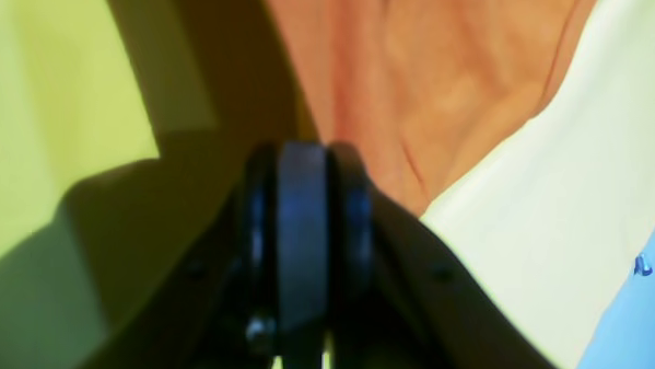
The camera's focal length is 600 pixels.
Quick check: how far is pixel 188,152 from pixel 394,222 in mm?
77 mm.
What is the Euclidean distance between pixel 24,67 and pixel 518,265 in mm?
257 mm.
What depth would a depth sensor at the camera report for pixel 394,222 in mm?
94 mm.
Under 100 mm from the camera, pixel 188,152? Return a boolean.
False
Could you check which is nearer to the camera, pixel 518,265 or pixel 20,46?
Pixel 20,46.
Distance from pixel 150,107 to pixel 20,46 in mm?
31 mm.
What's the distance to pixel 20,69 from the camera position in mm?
133 mm.
